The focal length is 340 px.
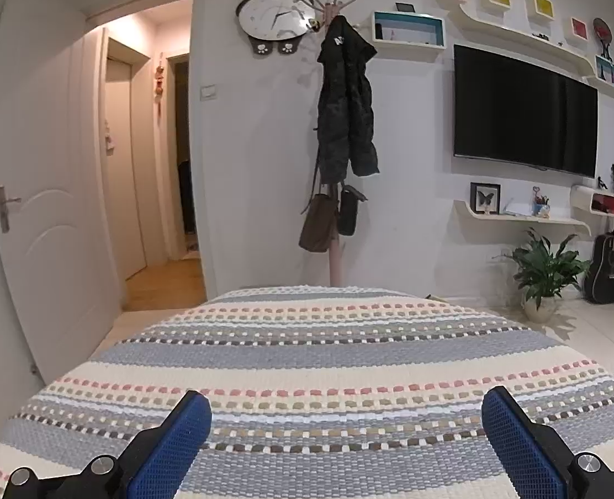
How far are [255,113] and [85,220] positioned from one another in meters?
1.182

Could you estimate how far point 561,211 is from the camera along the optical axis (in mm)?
1695

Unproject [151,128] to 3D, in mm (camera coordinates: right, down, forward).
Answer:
(-1450, -1154, 2774)

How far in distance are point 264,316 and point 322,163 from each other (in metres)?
1.011

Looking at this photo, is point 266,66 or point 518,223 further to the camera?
point 518,223

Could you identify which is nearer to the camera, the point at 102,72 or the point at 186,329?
the point at 186,329

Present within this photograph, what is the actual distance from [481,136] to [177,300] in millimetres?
2159

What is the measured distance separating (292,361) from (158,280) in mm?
2645

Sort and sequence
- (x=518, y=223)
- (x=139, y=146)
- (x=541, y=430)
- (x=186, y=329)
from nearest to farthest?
(x=541, y=430)
(x=186, y=329)
(x=518, y=223)
(x=139, y=146)

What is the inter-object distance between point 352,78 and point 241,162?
72.3cm

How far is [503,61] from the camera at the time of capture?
1.412 m

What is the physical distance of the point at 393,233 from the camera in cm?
175.6

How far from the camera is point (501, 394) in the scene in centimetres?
8.5

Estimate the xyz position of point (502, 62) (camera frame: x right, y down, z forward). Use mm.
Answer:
(999, -1074, 1415)

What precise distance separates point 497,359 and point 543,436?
0.246 meters

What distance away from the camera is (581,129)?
58.56 inches

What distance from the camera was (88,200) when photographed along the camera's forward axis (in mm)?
1773

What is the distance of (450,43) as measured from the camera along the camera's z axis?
4.784ft

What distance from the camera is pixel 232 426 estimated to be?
0.212 meters

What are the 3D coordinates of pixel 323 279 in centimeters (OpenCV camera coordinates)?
(8.7, 15.8, 181.7)

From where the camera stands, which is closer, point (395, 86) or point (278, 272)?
point (395, 86)

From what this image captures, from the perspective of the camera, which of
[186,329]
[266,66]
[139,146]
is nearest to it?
[186,329]

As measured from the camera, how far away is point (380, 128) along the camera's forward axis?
160.5 centimetres
